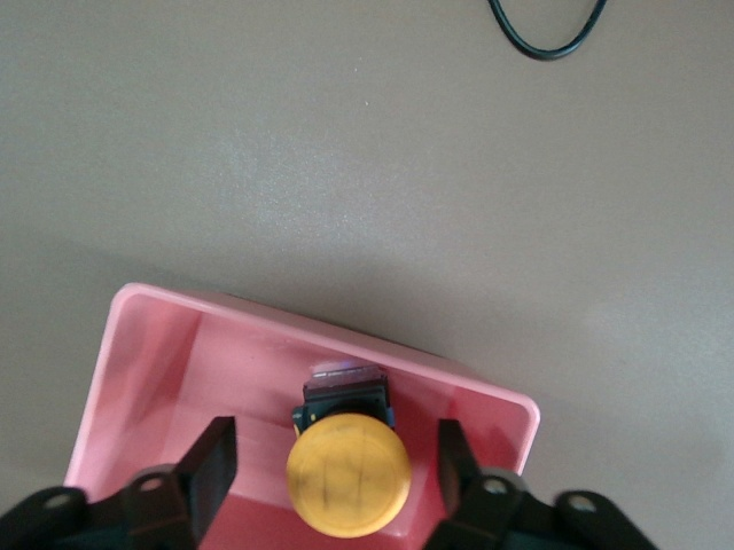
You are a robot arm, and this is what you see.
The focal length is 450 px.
Question: Quick one: depth of the spot at pixel [578, 127]?
[A] 4.8 inches [B] 8.4 inches
Answer: B

Question: What's the distance to the spot at pixel [449, 230] from the camera position?
[A] 51.9 inches [B] 28.3 inches [C] 15.4 inches [D] 8.4 inches
Answer: D

Question: What's the distance to the spot at pixel [345, 518] from the camera position?
[A] 5.3 inches [B] 3.1 inches
Answer: A

Question: Estimate the distance between the camera and the spot at pixel [478, 206].
[A] 4.5 inches [B] 8.4 inches
Answer: B

